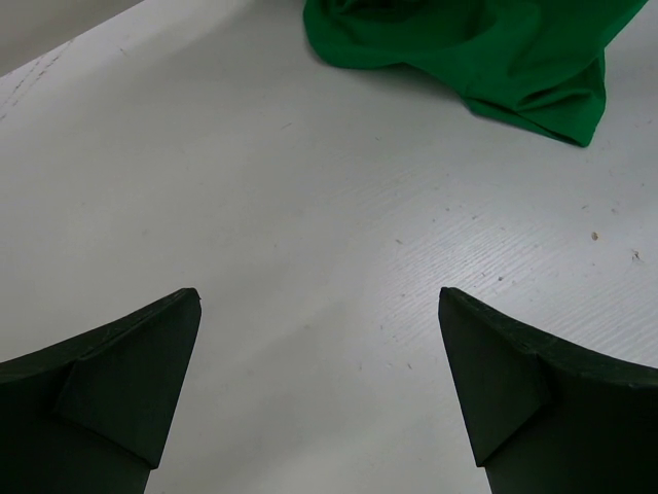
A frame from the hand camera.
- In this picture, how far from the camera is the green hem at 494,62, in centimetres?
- The green hem at 494,62 sits about 30.8 cm away.
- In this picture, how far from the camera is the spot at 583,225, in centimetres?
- The spot at 583,225 sits about 27.4 cm away.
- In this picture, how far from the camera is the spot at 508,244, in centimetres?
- The spot at 508,244 sits about 27.8 cm away.
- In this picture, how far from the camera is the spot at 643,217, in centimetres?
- The spot at 643,217 sits about 27.0 cm away.
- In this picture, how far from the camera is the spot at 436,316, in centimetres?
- The spot at 436,316 sits about 26.7 cm away.
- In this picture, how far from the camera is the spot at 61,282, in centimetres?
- The spot at 61,282 sits about 33.1 cm away.
